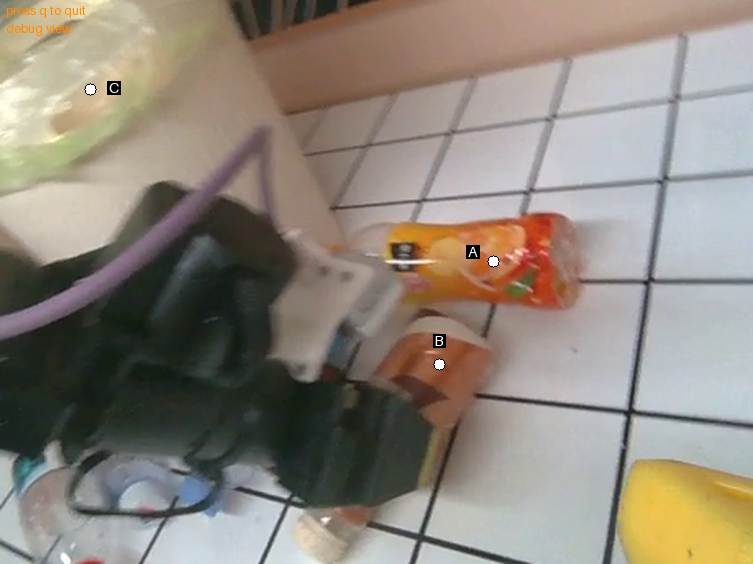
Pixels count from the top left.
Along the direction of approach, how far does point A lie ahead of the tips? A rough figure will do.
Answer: about 32 centimeters
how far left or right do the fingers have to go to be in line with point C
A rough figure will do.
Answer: left 12 centimeters
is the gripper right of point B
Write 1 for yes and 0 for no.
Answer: 0
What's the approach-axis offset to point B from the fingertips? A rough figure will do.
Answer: about 26 centimeters
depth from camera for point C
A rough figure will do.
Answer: about 39 centimeters
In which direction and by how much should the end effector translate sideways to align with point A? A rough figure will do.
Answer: right 13 centimeters
